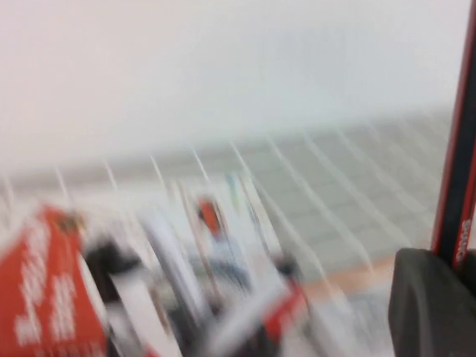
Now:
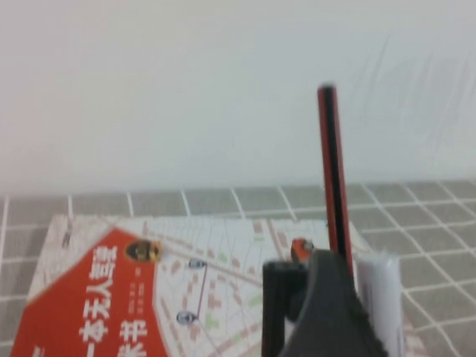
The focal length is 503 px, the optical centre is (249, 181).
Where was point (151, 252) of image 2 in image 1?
[77, 218]
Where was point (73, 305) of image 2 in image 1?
[13, 269]
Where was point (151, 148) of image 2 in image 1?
[69, 129]
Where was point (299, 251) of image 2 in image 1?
[203, 202]
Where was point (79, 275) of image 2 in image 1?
[17, 245]
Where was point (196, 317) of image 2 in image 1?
hidden
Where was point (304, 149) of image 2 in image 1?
[207, 112]
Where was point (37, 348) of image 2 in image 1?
out of view
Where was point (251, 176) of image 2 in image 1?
[165, 140]
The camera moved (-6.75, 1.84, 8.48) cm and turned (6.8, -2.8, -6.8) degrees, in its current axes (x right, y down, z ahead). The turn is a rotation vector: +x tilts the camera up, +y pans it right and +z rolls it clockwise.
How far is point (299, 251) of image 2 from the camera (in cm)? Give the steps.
Same point in image 1: (203, 202)
Lens distortion: small
Without the rotation = (203, 202) rotated by (-6.8, 2.8, 6.8) degrees = (222, 258)
Shift in x = 222 - 299 = -77 px
Pixels from centre = 222 - 249 = -27 px
Depth = (focal length · move right - pixels from centre · move ahead) / shift = (503 · (-6.75) - (-27) · 8.48) / (-77) = (-3395.25 - (-228.96)) / (-77) = -3166.29 / (-77) = 41.1 cm
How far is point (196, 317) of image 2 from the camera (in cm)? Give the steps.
Same point in image 1: hidden, so can't triangulate
Depth by eye ≈ 32.3 cm
